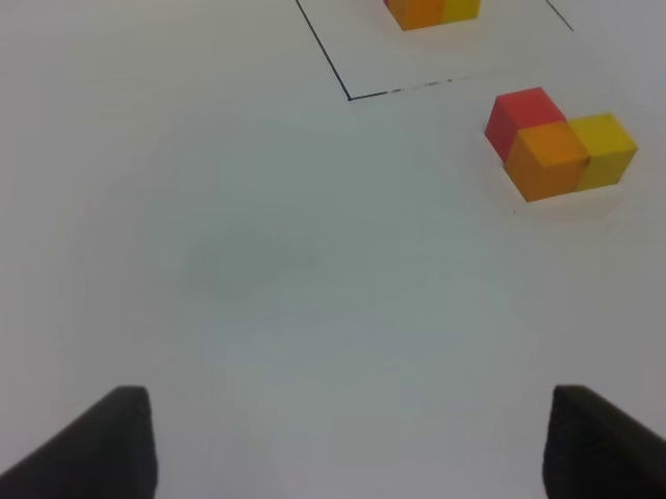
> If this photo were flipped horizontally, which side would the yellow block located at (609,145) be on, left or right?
left
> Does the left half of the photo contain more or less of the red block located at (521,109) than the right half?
less
